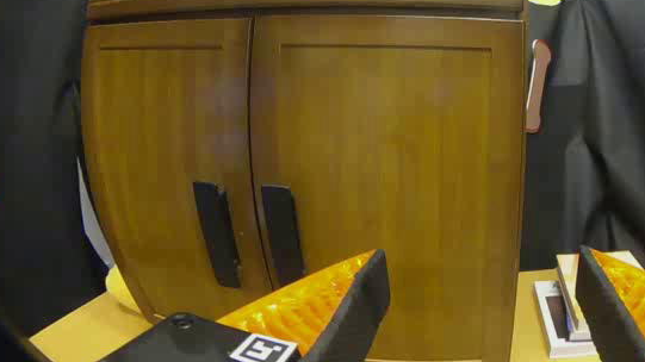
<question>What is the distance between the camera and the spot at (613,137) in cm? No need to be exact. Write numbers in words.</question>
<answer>Eighty-two centimetres.</answer>
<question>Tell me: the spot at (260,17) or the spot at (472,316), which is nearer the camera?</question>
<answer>The spot at (260,17).</answer>
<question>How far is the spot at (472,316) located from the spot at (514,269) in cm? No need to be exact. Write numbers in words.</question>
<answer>Nine centimetres.</answer>
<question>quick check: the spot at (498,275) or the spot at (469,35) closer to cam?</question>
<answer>The spot at (469,35).</answer>
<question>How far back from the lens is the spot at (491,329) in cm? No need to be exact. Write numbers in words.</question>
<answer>Forty-three centimetres.</answer>
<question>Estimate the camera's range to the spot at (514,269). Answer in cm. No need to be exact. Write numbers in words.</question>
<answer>Thirty-nine centimetres.</answer>
